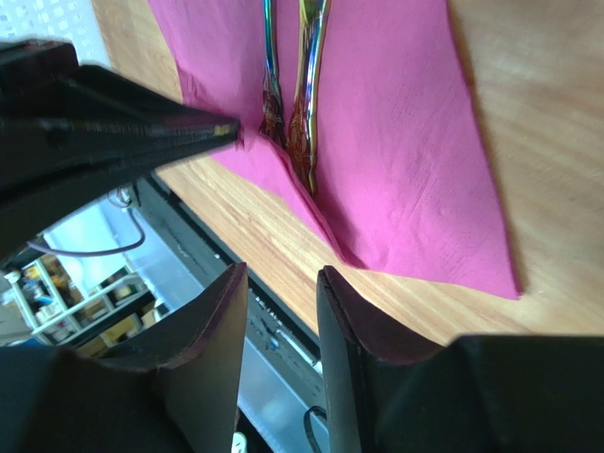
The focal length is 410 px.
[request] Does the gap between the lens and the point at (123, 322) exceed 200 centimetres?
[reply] yes
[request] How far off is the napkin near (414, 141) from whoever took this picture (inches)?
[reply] 6.3 inches
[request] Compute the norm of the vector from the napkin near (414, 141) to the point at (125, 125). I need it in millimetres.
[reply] 117 millimetres
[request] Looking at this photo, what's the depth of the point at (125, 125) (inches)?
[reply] 6.4 inches
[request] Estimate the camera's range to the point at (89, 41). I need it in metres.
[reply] 0.356 metres
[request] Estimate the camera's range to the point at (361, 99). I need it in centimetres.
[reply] 16.8 centimetres
